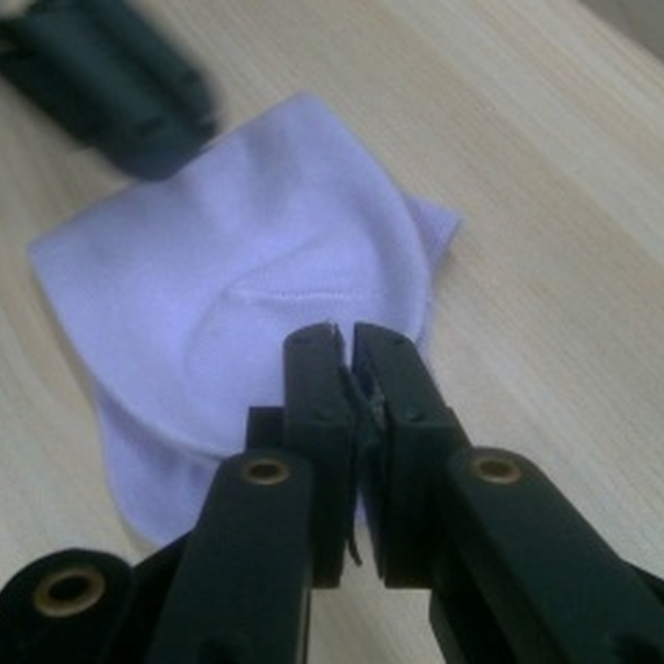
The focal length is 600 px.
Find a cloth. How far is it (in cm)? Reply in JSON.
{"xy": [255, 261], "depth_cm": 11.5}
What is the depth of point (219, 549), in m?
0.053
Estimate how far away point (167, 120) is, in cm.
11.9
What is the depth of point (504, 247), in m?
0.151
